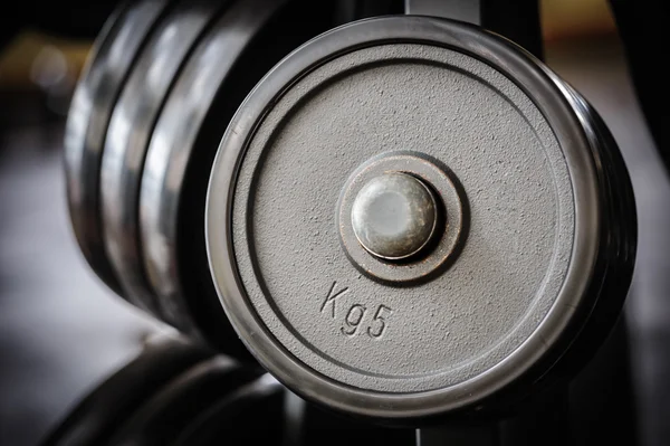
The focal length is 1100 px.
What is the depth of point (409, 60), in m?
0.472
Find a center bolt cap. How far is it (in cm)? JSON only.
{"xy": [394, 216], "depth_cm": 45.9}
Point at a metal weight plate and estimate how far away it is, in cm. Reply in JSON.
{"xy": [374, 240], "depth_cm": 46.2}
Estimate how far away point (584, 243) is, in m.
0.436
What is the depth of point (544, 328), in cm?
44.2
